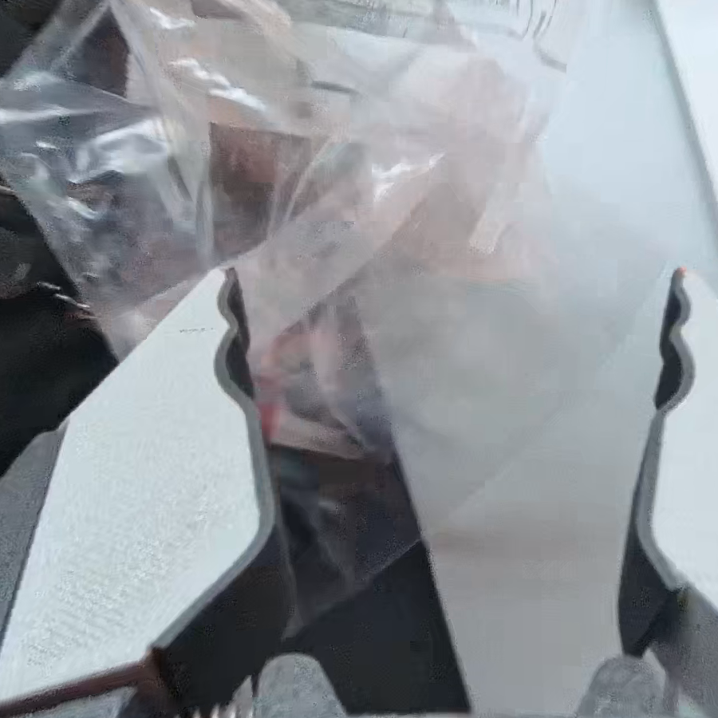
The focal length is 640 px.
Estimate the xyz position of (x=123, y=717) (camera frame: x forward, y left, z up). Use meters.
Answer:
(0.063, 0.020, -0.031)

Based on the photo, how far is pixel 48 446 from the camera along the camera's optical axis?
0.09m

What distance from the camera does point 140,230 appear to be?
0.720ft

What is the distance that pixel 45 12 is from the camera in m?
0.45

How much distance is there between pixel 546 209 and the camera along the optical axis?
24.5 cm

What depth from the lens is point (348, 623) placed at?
21.6 centimetres

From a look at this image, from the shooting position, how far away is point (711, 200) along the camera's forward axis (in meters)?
0.22

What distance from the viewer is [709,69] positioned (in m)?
0.24

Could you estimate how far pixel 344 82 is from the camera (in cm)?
14.9

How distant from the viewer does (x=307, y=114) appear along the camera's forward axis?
152mm
